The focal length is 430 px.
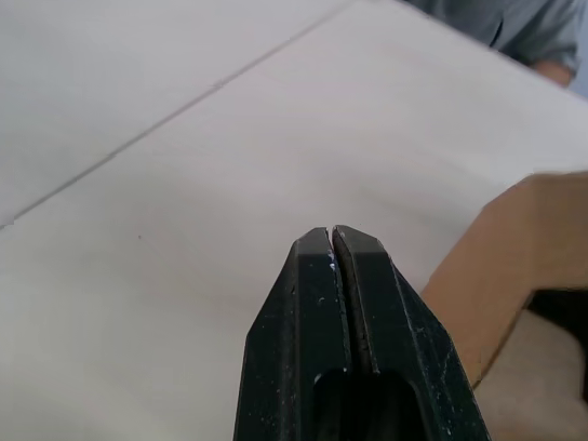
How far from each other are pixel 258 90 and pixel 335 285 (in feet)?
0.737

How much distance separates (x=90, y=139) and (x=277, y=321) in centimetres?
16.8

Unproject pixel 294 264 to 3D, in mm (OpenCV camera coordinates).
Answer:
(0, 8, 76)

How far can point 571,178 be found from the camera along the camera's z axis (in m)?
0.131

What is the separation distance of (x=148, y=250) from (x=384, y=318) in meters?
0.129

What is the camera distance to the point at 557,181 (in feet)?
0.435

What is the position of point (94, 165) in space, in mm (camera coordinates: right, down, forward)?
(-89, -24, 188)

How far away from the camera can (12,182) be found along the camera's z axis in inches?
6.61

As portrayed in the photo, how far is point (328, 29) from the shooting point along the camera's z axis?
0.372m

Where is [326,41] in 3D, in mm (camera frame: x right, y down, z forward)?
(28, -151, 354)

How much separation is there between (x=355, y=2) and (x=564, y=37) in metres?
0.636

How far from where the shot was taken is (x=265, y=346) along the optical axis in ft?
0.209

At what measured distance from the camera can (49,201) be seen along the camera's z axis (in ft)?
0.560

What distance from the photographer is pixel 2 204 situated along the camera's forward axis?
0.526ft

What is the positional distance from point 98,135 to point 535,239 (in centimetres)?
18.6

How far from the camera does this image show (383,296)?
0.067 metres

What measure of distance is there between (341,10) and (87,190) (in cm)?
33.5

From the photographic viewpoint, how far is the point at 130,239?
0.172 metres
